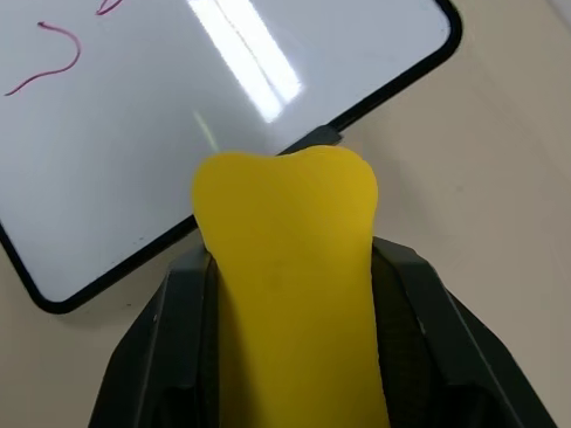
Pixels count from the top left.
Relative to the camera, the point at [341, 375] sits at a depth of 0.079 m.
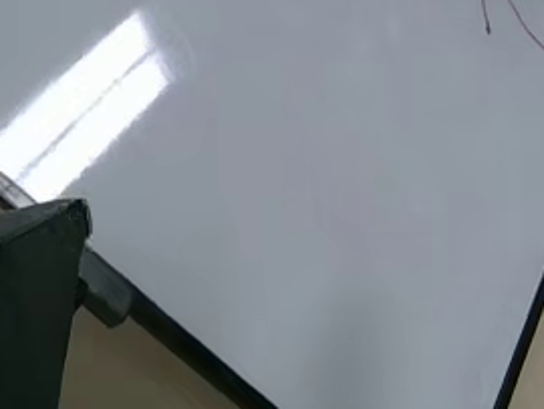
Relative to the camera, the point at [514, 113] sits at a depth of 0.293 m.
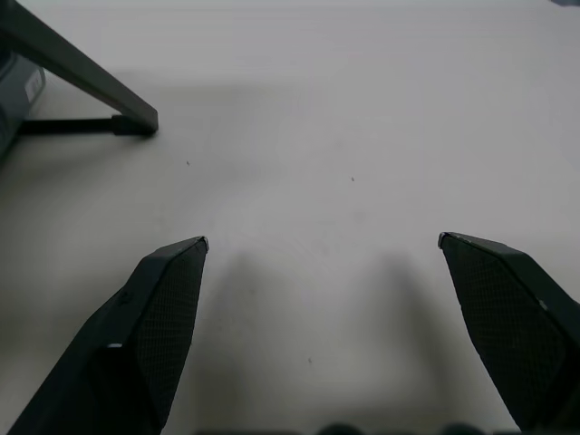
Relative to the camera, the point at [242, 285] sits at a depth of 0.117 m.
